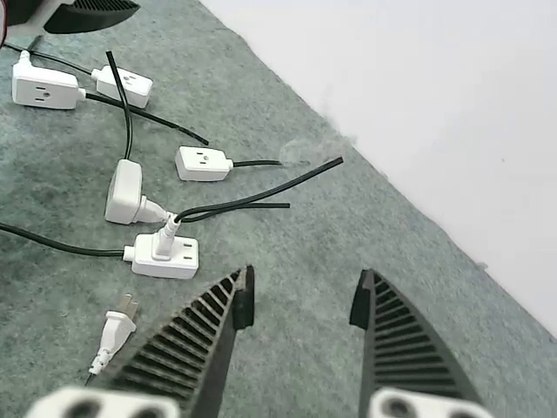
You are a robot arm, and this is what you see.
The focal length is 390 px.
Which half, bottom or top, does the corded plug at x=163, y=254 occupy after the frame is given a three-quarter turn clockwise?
bottom
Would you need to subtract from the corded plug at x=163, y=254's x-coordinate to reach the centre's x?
no
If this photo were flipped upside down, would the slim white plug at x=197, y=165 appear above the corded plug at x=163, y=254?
no
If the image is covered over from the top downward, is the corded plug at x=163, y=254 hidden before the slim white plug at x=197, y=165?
no
